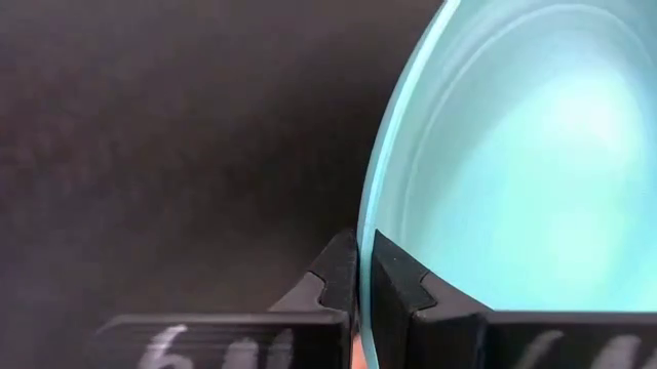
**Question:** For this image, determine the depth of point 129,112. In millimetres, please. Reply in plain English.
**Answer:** Point 129,112 appears at a camera distance of 165 millimetres.

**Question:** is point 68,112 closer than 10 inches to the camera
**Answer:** Yes.

